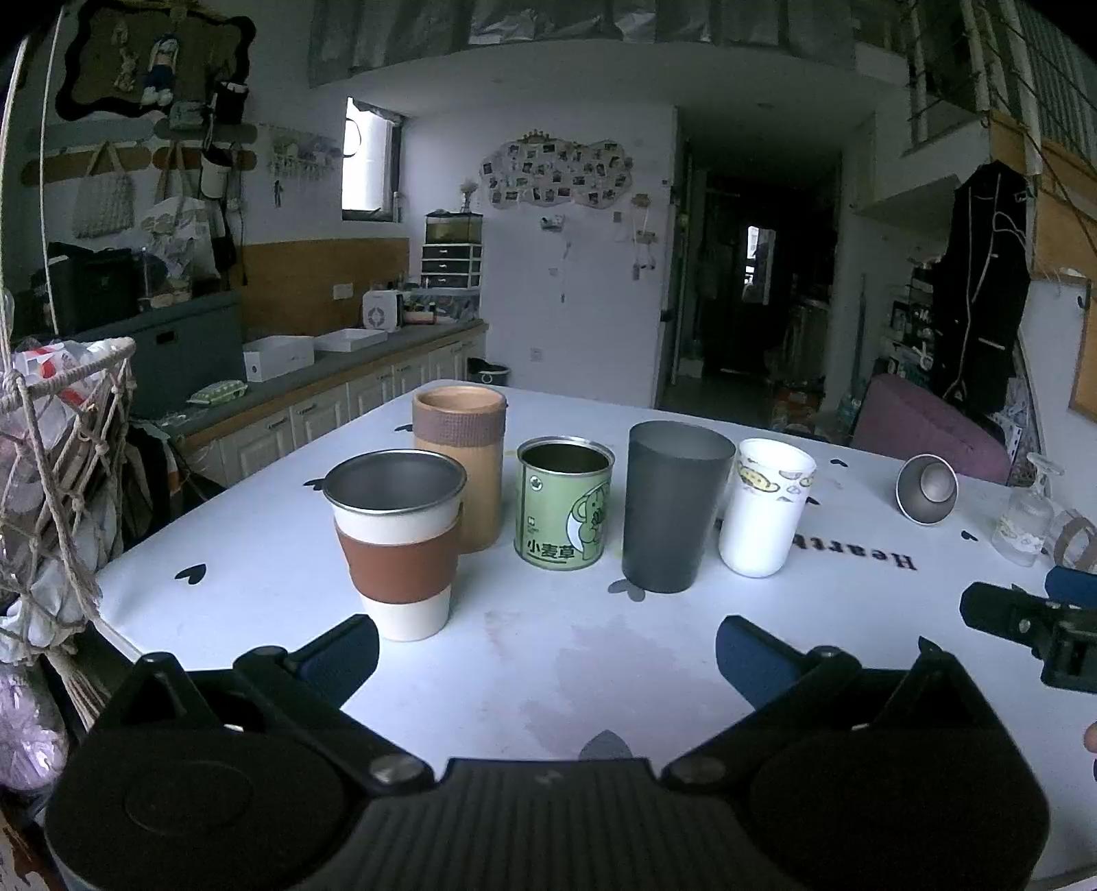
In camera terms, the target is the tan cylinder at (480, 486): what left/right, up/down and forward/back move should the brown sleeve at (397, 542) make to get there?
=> 3.0 cm to the right, 3.3 cm up, 11.7 cm forward.
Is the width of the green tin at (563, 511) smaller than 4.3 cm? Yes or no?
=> No.
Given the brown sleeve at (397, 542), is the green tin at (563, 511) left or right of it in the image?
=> Right.
